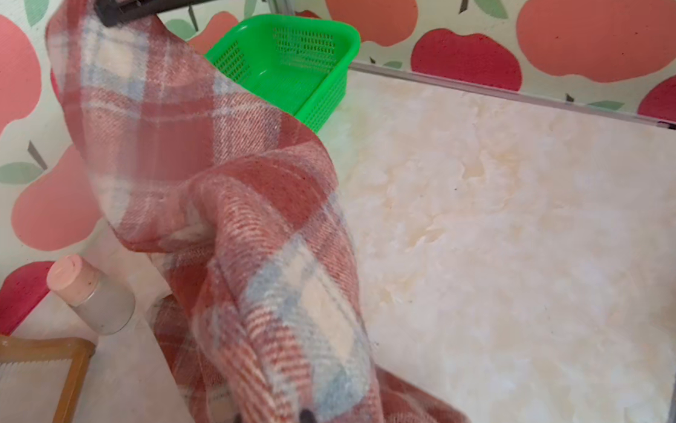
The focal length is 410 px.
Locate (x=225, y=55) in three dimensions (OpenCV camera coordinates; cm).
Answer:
(-21.1, -27.0, 71.8)

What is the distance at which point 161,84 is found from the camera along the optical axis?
23.7 centimetres

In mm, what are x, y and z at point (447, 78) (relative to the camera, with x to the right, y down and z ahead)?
(187, -222, 755)

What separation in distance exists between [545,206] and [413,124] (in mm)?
212

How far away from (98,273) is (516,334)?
48.1cm

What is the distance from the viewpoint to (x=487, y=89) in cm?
70.9

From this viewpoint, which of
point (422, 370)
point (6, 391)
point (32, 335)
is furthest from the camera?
point (32, 335)

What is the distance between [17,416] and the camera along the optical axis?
0.461 meters

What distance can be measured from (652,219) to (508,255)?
0.500ft

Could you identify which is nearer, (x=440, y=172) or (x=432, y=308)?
(x=432, y=308)

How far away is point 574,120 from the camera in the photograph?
0.602 meters

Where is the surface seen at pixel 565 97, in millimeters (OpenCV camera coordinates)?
(342, -166, 683)

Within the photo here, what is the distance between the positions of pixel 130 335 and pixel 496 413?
1.424ft

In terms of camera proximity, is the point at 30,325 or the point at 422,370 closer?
the point at 422,370

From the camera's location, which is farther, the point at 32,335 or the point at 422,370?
the point at 32,335

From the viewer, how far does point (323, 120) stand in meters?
0.662

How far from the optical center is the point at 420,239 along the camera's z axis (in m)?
0.532

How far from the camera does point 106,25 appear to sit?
0.221 meters

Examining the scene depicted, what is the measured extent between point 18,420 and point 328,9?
2.608ft

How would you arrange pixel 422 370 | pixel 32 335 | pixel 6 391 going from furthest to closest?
pixel 32 335
pixel 6 391
pixel 422 370

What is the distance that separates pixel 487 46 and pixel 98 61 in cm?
61.4

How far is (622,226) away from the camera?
1.654ft

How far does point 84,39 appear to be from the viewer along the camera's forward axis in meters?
0.219
